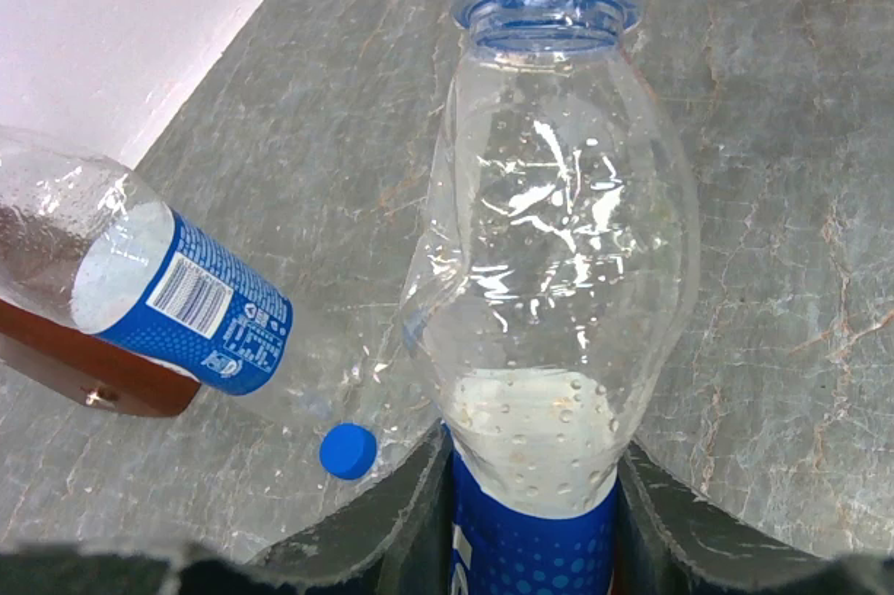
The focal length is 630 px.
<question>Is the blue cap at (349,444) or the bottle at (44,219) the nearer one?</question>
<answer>bottle</answer>
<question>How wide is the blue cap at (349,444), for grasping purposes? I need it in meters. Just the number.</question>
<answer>0.031</answer>
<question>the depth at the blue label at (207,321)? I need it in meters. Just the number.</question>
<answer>0.274</answer>
